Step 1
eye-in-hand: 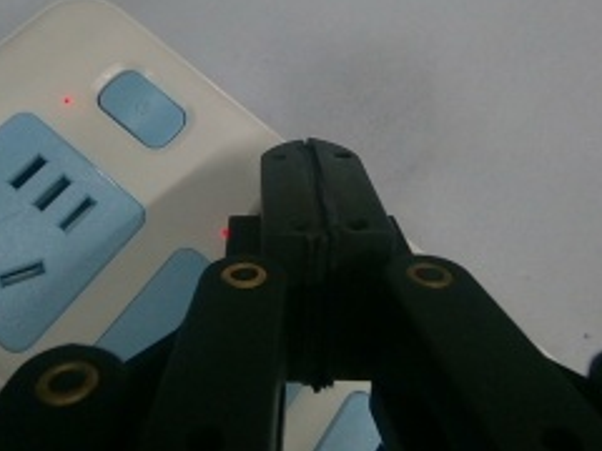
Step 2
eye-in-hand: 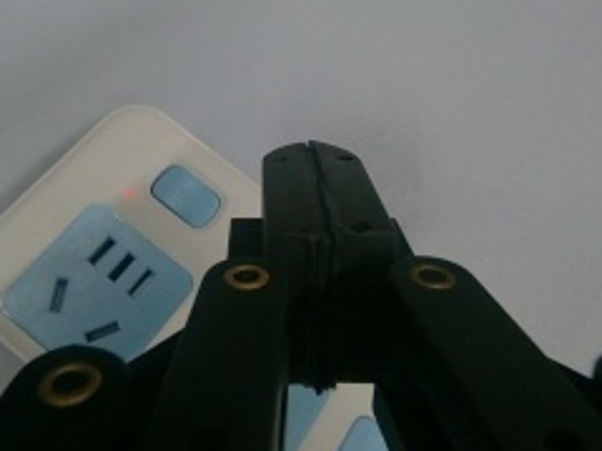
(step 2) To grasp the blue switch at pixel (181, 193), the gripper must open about 1.2 cm.
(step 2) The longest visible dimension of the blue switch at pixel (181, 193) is 1.8 cm.
